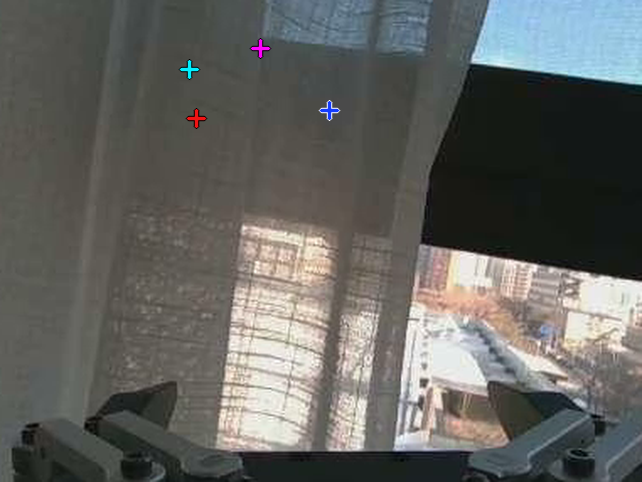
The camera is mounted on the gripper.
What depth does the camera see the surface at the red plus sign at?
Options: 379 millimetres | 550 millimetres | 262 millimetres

379 millimetres

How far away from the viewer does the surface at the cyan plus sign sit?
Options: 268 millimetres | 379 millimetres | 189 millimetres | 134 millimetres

379 millimetres

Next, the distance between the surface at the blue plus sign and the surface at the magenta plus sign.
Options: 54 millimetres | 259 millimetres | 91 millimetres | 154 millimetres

54 millimetres

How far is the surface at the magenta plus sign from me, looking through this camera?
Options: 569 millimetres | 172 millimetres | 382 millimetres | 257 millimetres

382 millimetres

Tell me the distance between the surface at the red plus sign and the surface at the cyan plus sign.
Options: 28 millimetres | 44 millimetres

28 millimetres

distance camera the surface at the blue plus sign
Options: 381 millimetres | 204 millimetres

381 millimetres

